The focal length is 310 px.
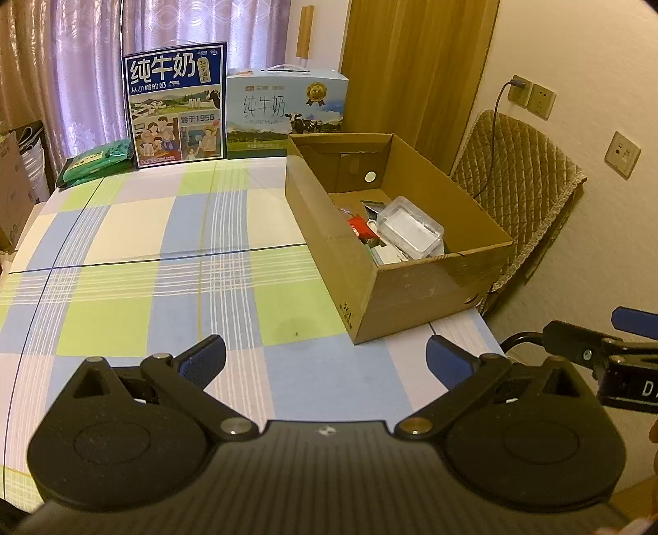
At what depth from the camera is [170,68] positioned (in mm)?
476

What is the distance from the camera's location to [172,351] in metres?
0.321

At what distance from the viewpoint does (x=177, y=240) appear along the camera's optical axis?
459 mm

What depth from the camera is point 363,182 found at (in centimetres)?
61.1

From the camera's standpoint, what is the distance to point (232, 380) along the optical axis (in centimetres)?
31.0

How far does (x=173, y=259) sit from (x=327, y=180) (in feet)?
1.040

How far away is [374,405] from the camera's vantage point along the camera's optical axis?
309 millimetres

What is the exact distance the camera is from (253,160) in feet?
2.216

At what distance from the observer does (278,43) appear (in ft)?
3.979

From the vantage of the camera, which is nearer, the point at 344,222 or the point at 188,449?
the point at 188,449

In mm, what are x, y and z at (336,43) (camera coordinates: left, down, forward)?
(-25, -615, 701)

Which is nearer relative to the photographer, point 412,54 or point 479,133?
point 412,54

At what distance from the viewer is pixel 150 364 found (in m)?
0.081

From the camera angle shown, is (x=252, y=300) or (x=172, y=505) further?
(x=252, y=300)

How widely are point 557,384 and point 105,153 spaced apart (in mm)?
820

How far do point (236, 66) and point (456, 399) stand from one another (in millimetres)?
1614

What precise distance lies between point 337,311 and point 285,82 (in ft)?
1.618

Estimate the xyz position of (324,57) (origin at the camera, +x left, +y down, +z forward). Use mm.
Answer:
(9, -635, 799)

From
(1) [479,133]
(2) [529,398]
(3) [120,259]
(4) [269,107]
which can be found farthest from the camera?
(1) [479,133]

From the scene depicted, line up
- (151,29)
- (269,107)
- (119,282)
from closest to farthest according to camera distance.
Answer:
(119,282) → (269,107) → (151,29)

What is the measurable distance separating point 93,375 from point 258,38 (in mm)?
1586

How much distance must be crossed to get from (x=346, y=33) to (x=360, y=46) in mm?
54

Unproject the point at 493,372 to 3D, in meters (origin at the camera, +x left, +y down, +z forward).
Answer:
(-0.050, 0.033, 0.079)
